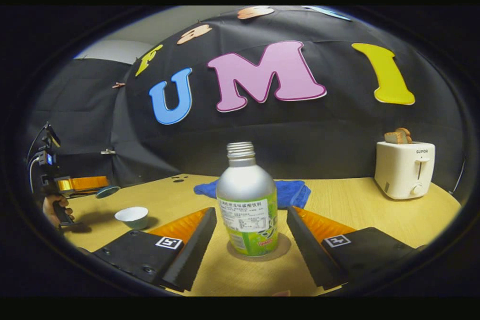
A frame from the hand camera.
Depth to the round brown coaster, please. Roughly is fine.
Somewhere near 19 cm.

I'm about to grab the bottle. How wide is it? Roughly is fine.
About 7 cm, judging by the image.

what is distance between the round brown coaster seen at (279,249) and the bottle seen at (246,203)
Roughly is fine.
Roughly 13 cm.

